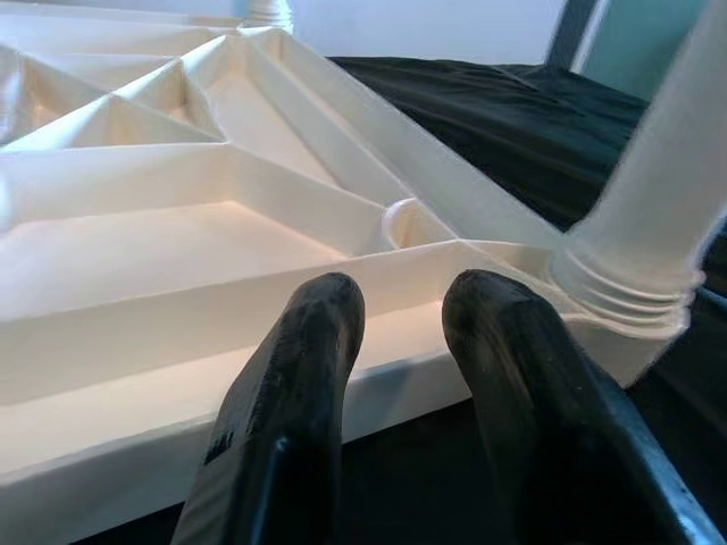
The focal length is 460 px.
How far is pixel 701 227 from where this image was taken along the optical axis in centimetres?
13.8

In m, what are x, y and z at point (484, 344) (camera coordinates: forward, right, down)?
(0.077, 0.019, 0.013)

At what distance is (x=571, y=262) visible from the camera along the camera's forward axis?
15.9cm

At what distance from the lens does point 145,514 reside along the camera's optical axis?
108 mm

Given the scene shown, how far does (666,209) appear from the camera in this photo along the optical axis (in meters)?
0.14

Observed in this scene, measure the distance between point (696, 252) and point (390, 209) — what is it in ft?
0.34

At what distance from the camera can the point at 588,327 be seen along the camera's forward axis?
0.15 meters

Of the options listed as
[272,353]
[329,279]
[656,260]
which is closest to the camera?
[272,353]

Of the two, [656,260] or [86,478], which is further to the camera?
[656,260]

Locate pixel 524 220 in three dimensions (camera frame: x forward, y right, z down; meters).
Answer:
(0.188, 0.063, -0.019)

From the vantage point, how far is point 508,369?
0.07 meters

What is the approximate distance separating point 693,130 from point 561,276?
5.8 cm

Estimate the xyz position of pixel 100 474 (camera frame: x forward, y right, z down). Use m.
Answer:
(0.097, -0.058, 0.044)

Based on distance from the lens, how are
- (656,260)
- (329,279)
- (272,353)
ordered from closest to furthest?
(272,353)
(329,279)
(656,260)

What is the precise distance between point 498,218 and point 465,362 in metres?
0.12

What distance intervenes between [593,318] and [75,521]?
153 millimetres

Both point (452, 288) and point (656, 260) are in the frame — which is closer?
point (452, 288)

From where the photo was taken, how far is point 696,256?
14.4 centimetres

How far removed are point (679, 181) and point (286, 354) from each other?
131mm

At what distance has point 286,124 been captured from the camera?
0.982 ft

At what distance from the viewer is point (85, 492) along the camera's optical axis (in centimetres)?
9.7

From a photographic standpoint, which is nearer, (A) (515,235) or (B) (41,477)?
(B) (41,477)

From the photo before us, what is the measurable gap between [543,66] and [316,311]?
0.88 meters
